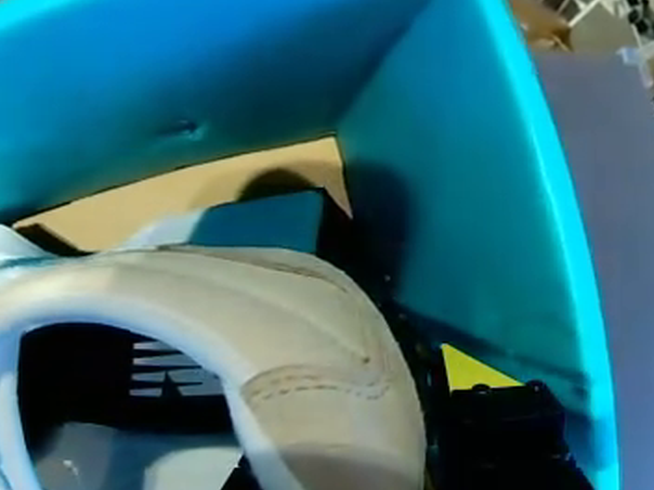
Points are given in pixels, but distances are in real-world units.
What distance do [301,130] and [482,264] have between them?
0.111m

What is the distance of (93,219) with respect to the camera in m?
0.173

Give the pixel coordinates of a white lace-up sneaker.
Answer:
(255, 362)

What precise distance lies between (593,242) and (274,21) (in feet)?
0.861

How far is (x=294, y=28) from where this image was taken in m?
0.086

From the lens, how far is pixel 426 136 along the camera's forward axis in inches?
4.11

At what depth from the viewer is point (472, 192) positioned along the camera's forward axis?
9.0 cm

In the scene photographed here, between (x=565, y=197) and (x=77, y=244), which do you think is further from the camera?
(x=77, y=244)

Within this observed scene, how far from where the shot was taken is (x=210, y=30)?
7.7cm

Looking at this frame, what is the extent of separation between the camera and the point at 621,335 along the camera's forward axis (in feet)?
0.781

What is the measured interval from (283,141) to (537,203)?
139 millimetres

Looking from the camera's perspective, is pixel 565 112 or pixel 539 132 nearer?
pixel 539 132

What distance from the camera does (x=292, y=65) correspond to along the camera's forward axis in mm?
107

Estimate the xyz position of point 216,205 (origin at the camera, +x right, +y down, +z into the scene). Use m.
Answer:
(-0.054, -0.018, 0.183)

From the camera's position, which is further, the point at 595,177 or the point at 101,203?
the point at 595,177

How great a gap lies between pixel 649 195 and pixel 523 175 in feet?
0.977

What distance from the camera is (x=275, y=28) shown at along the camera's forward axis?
0.276ft

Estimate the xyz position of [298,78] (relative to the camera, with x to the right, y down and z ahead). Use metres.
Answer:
(-0.011, -0.052, 0.117)
